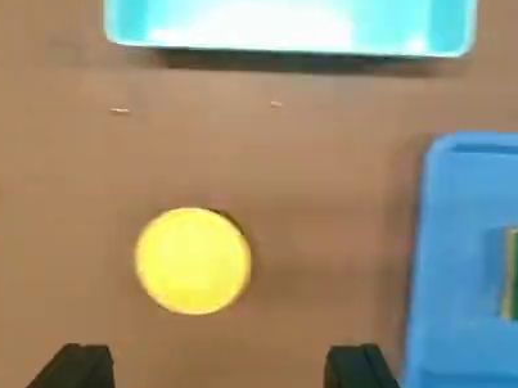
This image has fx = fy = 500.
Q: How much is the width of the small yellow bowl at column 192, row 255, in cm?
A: Probably around 13 cm.
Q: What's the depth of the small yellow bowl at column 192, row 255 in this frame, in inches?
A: 22 in.
